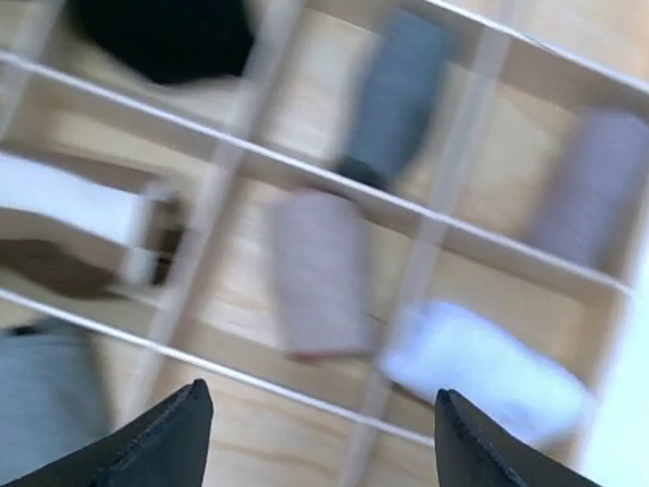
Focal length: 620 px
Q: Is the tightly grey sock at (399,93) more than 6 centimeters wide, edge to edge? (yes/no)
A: no
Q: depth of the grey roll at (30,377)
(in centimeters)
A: About 29.0 centimeters from the camera.
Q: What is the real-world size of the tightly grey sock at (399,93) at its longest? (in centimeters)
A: I'd guess 9.5 centimeters.
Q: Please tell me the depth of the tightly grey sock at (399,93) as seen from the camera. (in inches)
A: The tightly grey sock at (399,93) sits about 12.4 inches away.
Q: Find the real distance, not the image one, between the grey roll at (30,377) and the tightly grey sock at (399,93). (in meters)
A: About 0.229 meters.
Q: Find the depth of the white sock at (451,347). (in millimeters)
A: The white sock at (451,347) sits about 295 millimeters away.
